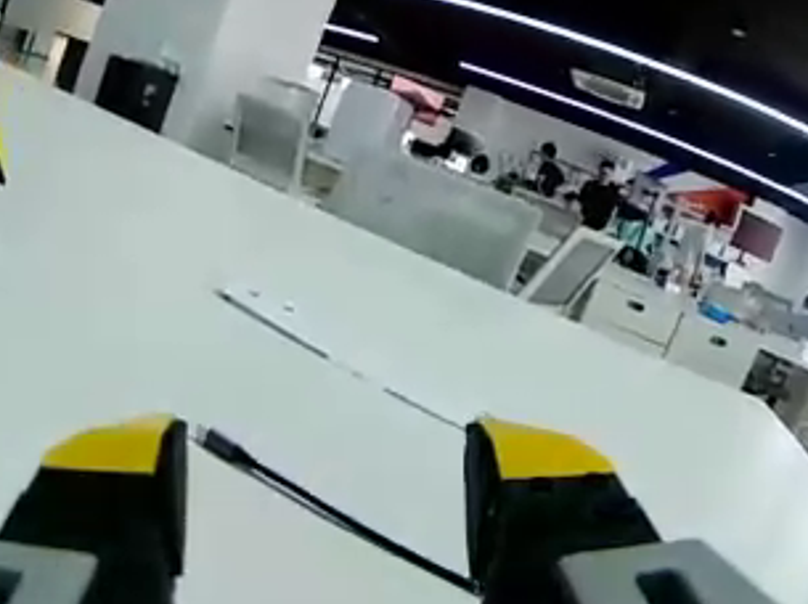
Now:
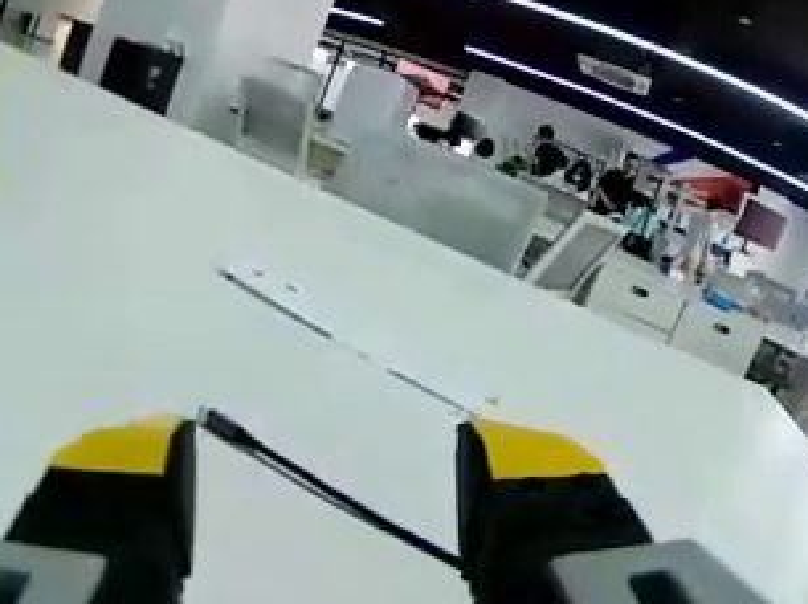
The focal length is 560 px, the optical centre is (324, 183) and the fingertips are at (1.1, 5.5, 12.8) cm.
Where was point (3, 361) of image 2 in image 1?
[6, 379]
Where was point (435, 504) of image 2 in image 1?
[432, 521]
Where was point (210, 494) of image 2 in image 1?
[204, 505]
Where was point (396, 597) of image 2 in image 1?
out of view
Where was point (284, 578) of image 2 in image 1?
[281, 592]
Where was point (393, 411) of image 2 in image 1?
[390, 430]
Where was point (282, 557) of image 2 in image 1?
[278, 571]
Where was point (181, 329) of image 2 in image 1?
[179, 349]
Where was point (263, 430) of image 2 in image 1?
[259, 449]
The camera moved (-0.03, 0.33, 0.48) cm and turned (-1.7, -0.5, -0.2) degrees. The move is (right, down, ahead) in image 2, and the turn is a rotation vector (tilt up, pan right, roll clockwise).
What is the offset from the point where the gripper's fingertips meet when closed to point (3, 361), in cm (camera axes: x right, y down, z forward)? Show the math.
In image 1: (6, 379)
Lens distortion: too large to triangulate
Depth by eye ≈ 24.2 cm
Right of the camera ≈ -16.4 cm
Down from the camera ≈ 9.1 cm
Offset = (right, down, depth) - fingertips = (-16.4, 9.1, 24.2) - (1.1, 5.5, 12.8) = (-17.5, 3.6, 11.4) cm
If I closed now, would that point be between the fingertips? no
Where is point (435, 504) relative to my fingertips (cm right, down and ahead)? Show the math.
In image 1: (432, 521)
Lens distortion: too large to triangulate
Depth by eye ≈ 26.0 cm
Right of the camera ≈ 6.0 cm
Down from the camera ≈ 17.2 cm
Offset = (right, down, depth) - fingertips = (6.0, 17.2, 26.0) - (1.1, 5.5, 12.8) = (4.9, 11.7, 13.2) cm
If I closed now, would that point be between the fingertips? no
